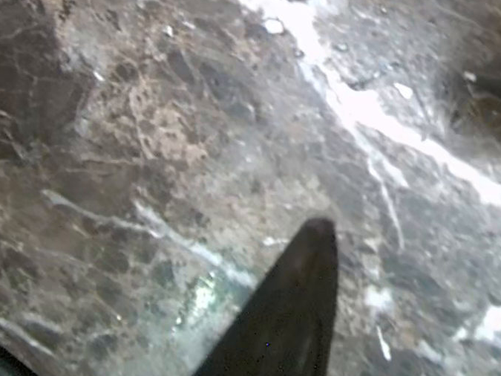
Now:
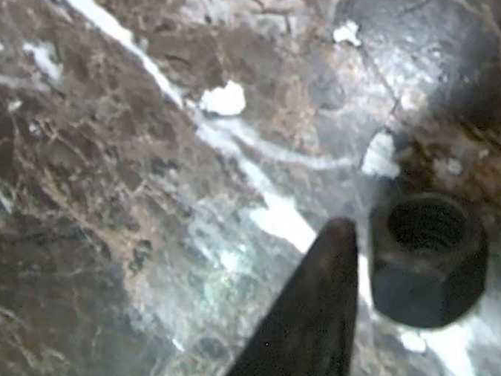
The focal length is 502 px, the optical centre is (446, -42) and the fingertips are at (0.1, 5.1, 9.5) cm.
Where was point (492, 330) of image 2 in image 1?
[328, 1]
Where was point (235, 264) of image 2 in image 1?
out of view
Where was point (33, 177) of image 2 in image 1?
out of view
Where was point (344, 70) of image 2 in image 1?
out of view
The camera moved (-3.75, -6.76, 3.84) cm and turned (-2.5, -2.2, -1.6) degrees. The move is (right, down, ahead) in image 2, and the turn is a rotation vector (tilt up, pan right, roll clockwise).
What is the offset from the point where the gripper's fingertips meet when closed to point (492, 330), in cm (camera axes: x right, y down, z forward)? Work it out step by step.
In image 1: (328, 1)
Lens distortion: small
With the camera's turn undone = (328, 1) rotated by (2.5, 2.2, 1.6) degrees = (348, -24)
Disparity in y = -24 - 330 = -354 px
Pixels from centre = -24 - (-42) = 18 px
Depth = (focal length × move down - pixels from centre × move ahead) / disparity = (502 × (-6.76) - 18 × 3.84) / (-354) = (-3393.52 - 69.12) / (-354) = -3462.64 / (-354) = 9.8 cm
Right of the camera ≈ 0.9 cm
Down from the camera ≈ 6.8 cm
From the fingertips = (right, down, depth) - fingertips = (0.9, 6.8, 9.8) - (0.1, 5.1, 9.5) = (0.8, 1.7, 0.3) cm
If I closed now, would that point be between the fingertips? maybe
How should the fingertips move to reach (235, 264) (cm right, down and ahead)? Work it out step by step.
In image 1: out of view, so can't triangulate
Depth by eye ≈ 12.0 cm
Right of the camera ≈ -5.1 cm
Down from the camera ≈ 6.9 cm
From the fingertips = (right, down, depth) - fingertips = (-5.1, 6.9, 12.0) - (0.1, 5.1, 9.5) = (-5.2, 1.8, 2.5) cm
If I closed now, would that point be between the fingertips? no
